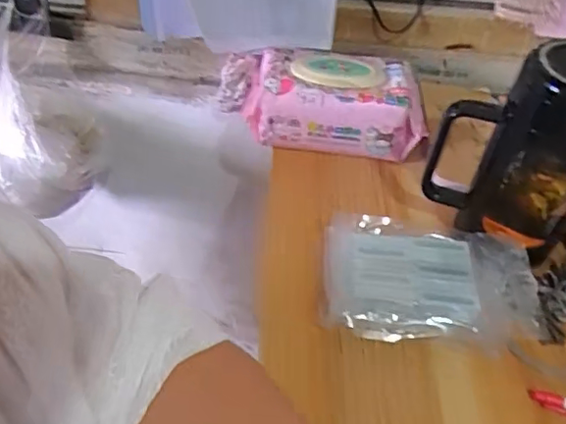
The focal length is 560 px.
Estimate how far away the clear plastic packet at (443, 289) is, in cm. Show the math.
Edges: (323, 274), (537, 288)
Actual span ≈ 18.6 cm
Span in the image = sqrt((537 - 323)^2 + (288 - 274)^2) = 214 px
Depth = focal length * actual span / span in the image = 560 * 18.6 / 214 = 48.7 cm
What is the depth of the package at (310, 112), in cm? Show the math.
Edges: (218, 93), (425, 120)
Actual span ≈ 23.4 cm
Span in the image = sqrt((425 - 218)^2 + (120 - 93)^2) = 209 px
Depth = focal length * actual span / span in the image = 560 * 23.4 / 209 = 62.7 cm
